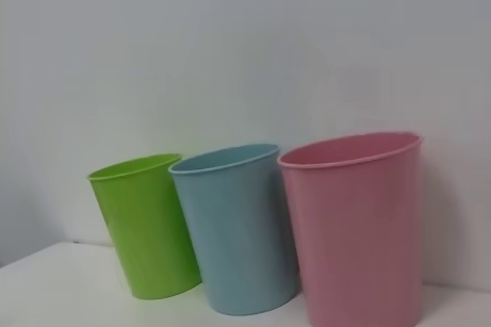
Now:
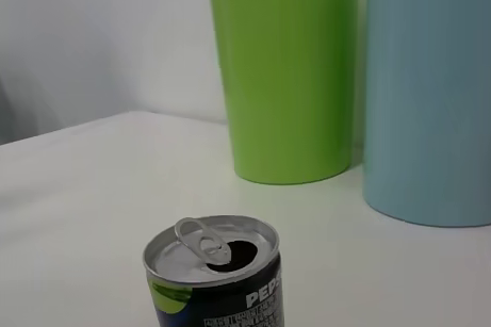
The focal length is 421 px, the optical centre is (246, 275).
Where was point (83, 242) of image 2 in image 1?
out of view
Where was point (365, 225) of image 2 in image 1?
[205, 321]
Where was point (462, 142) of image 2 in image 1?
[241, 270]
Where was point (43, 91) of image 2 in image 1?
out of view
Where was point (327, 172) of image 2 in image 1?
[190, 285]
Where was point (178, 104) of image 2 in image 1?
[93, 236]
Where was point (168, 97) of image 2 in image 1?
[85, 231]
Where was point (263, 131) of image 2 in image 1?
[142, 268]
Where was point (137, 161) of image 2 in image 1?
[64, 290]
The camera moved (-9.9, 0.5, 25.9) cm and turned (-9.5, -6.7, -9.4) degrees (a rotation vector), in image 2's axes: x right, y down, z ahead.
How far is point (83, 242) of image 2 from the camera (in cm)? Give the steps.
Match in image 1: out of view, so can't triangulate
Depth by eye: about 41.6 cm
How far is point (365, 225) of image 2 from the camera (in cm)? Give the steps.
Match in image 1: (205, 321)
Lens distortion: small
Without the rotation = (205, 321) rotated by (9.5, 6.7, 9.4) degrees = (253, 248)
Disparity in x = 253 - 365 = -112 px
Pixels from centre = 253 - 246 = 7 px
Depth = (focal length * move right - pixels from centre * move ahead) / disparity = (421 * (-9.9) - 7 * 25.9) / (-112) = (-4167.9 - 181.3) / (-112) = -4349.2 / (-112) = 38.8 cm
